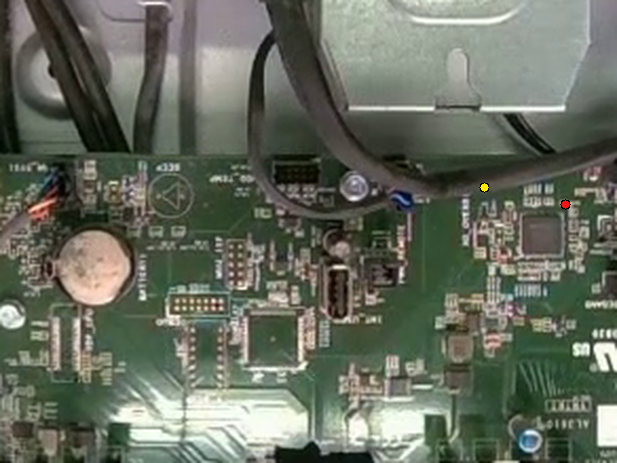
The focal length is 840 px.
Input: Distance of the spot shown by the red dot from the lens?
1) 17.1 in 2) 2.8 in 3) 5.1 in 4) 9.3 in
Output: 4) 9.3 in
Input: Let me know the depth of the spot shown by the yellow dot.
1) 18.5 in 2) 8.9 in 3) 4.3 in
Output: 2) 8.9 in
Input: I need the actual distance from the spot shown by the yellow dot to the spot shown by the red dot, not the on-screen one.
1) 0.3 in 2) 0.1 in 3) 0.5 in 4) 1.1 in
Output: 4) 1.1 in
